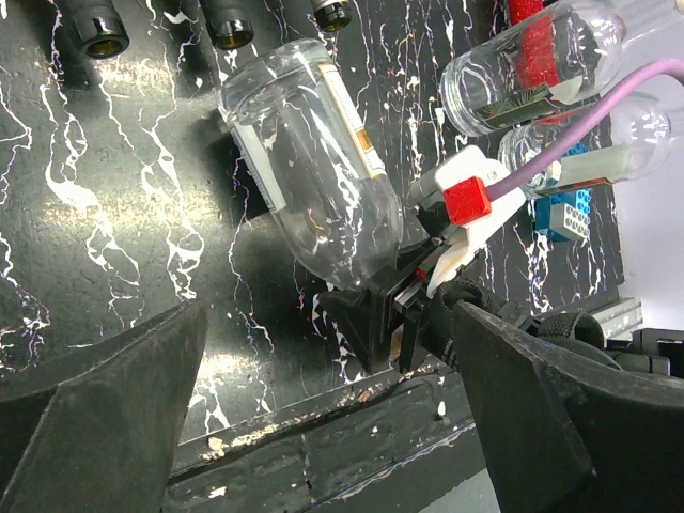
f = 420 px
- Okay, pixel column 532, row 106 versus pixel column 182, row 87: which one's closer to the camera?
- Pixel column 182, row 87.
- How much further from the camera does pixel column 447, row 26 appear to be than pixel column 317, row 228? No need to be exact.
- 0.21 m.
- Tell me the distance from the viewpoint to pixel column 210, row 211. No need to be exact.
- 0.31 m.
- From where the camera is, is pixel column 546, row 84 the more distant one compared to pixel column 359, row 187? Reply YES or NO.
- YES.
